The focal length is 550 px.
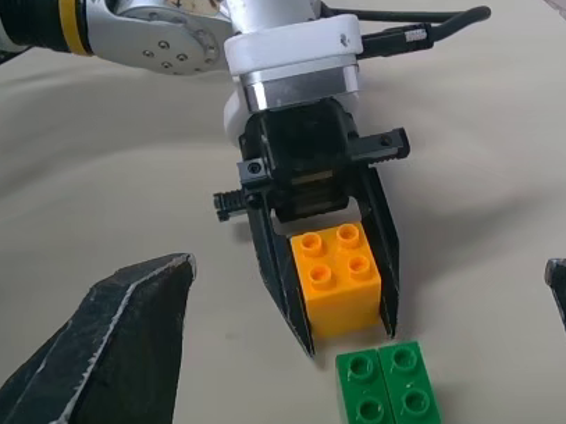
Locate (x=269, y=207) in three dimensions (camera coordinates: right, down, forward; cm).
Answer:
(-0.6, -0.2, 24.3)

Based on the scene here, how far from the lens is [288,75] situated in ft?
0.74

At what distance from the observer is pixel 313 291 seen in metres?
0.21

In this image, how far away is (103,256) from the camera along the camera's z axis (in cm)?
27.3

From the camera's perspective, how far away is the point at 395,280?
0.23 metres

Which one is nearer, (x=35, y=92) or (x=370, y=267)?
(x=370, y=267)

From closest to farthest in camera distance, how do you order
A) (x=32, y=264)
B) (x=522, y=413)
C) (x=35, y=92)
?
(x=522, y=413) → (x=32, y=264) → (x=35, y=92)

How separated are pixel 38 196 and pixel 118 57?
0.280ft

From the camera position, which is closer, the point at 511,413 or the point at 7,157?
the point at 511,413

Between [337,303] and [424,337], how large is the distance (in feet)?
0.15

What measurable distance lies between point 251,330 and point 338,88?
4.33 inches

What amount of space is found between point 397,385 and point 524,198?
141 millimetres

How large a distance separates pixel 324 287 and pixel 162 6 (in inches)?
6.13

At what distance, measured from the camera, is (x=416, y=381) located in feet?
0.61

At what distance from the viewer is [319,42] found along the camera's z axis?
0.22 m

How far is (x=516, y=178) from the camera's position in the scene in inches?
11.16

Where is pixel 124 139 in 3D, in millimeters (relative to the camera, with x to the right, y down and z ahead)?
(-91, -42, 326)

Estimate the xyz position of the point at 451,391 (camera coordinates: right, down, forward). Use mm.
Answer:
(68, 72, 216)

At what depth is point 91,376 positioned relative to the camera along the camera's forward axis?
64mm

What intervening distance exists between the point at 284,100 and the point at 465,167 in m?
0.12

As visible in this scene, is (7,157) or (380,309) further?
(7,157)

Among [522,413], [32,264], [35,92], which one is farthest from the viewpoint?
[35,92]

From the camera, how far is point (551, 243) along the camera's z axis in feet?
0.84
